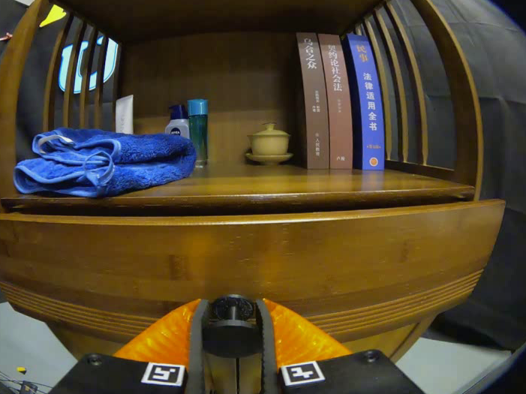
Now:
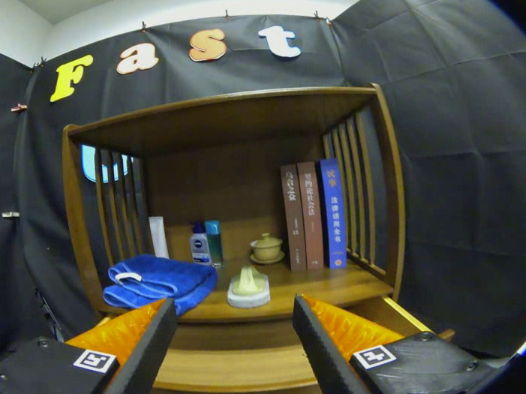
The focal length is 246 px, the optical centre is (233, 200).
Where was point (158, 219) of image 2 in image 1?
[127, 99]
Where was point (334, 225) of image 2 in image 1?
[368, 107]
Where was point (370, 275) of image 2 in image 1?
[425, 176]
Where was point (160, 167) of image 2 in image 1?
[141, 54]
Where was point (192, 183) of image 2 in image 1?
[178, 69]
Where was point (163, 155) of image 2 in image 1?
[148, 42]
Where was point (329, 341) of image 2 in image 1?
on the gripper
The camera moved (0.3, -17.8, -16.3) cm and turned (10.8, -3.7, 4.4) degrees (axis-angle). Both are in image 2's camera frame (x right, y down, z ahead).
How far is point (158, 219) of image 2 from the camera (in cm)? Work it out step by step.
Match in image 1: (127, 99)
Lens distortion: too large to triangulate
Estimated depth ≈ 62.6 cm
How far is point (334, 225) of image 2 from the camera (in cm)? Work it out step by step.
Match in image 1: (368, 107)
Lens distortion: too large to triangulate
Estimated depth ≈ 48.3 cm
